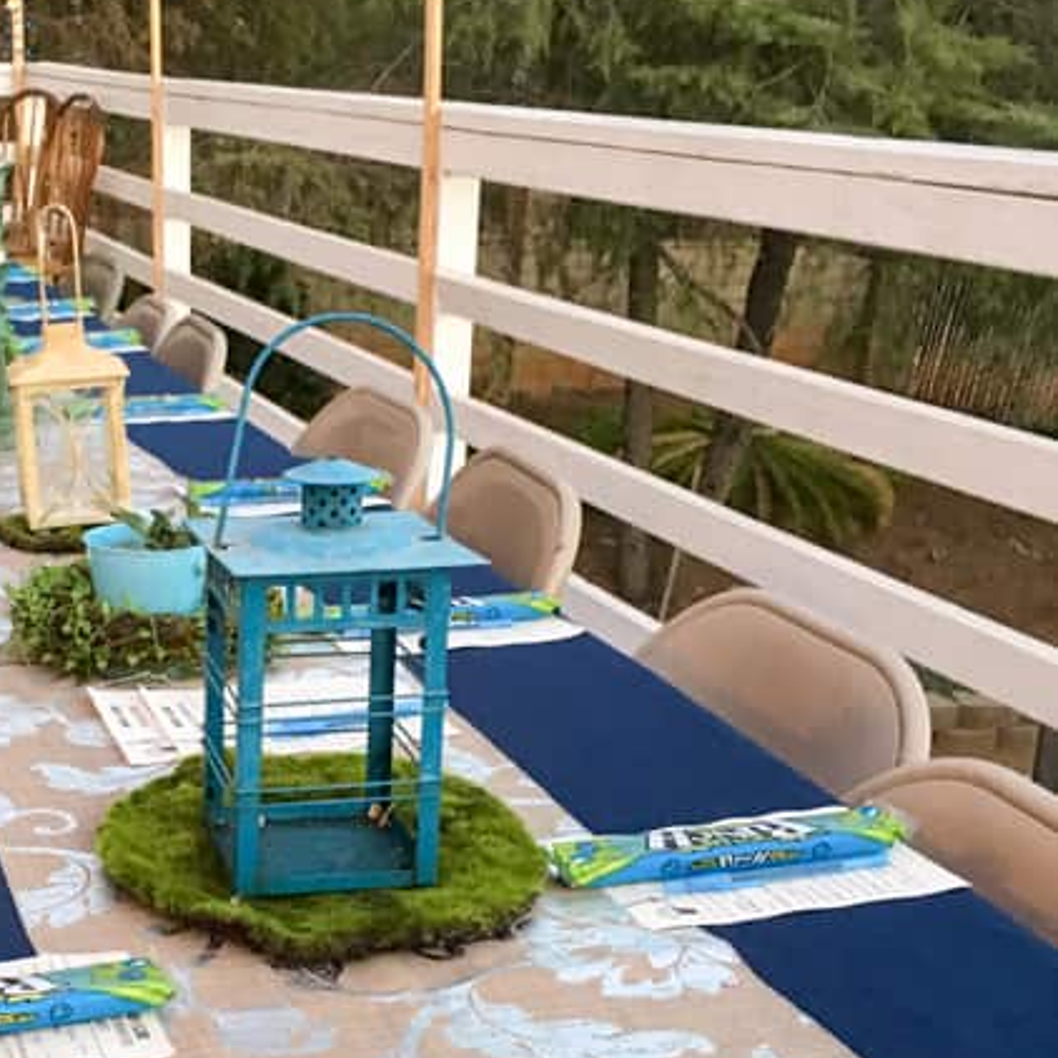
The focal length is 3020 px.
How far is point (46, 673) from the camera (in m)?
2.335
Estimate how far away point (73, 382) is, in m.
2.684
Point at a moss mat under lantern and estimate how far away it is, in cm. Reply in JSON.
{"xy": [324, 923], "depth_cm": 180.6}
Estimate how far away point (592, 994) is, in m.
1.762
